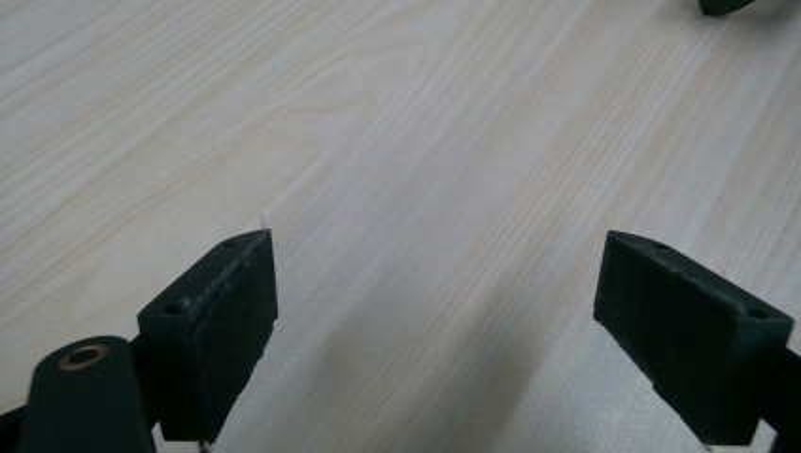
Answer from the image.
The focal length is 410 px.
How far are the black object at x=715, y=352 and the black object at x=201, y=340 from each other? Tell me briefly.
They're about 0.099 m apart.
